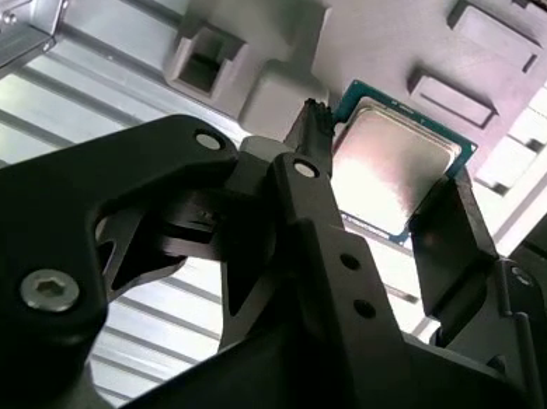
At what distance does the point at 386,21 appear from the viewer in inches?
13.00

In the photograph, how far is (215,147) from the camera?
0.377 ft

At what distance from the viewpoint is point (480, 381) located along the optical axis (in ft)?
0.284

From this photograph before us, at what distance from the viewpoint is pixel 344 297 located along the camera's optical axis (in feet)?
0.273

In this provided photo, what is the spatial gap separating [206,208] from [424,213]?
0.070m

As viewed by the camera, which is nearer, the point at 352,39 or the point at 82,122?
the point at 352,39

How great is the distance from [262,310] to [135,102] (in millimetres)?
311

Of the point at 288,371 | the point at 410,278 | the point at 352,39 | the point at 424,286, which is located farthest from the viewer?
the point at 410,278

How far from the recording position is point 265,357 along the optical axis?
0.256 ft

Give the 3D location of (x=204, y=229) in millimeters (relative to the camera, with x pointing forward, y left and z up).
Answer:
(117, 14, -5)

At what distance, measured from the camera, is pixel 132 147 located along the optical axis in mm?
103

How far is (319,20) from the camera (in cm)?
31.3

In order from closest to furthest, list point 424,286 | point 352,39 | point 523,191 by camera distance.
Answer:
1. point 424,286
2. point 352,39
3. point 523,191

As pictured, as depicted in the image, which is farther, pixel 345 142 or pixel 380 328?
pixel 345 142

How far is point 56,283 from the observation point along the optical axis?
72 mm

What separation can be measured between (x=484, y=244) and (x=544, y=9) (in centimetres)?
22.6

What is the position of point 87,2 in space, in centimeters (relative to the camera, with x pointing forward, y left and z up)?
(35.6, 11.3, 12.5)

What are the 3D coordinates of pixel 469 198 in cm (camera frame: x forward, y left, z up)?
(14.6, -5.3, 0.2)

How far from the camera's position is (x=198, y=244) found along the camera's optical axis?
0.119 metres

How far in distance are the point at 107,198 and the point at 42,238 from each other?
0.56 inches

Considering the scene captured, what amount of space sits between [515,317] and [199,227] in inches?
2.55

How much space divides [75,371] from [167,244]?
0.046 metres

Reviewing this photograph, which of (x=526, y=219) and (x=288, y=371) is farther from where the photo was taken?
(x=526, y=219)
